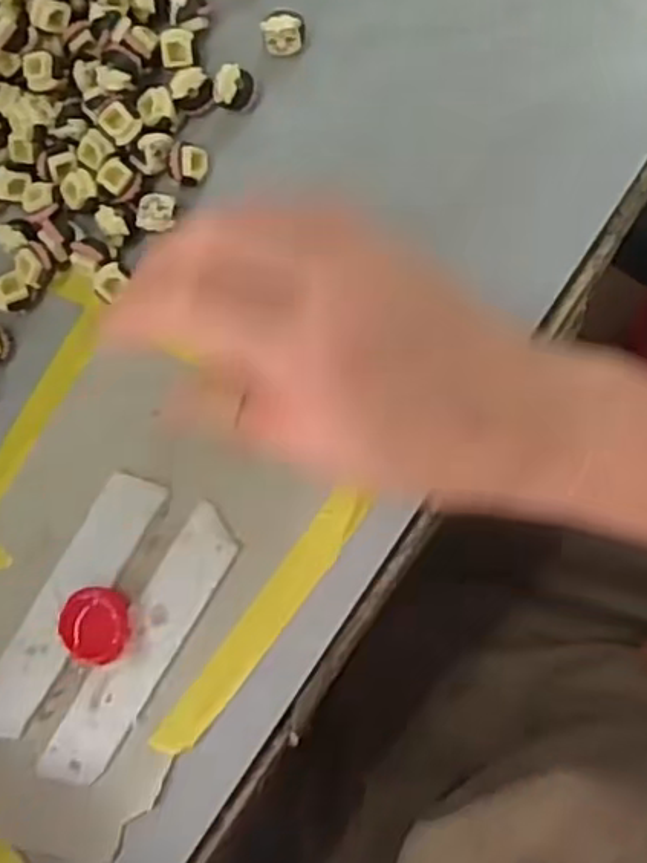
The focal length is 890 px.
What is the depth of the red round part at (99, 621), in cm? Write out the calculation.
Edge pixels: (96, 585), (96, 666)
True span ≈ 3.0 cm
Span in pixels = 666 - 585 = 81 px
Distance from the camera = focal length · true span / span in pixels = 890 · 3.0 / 81 = 33.0 cm
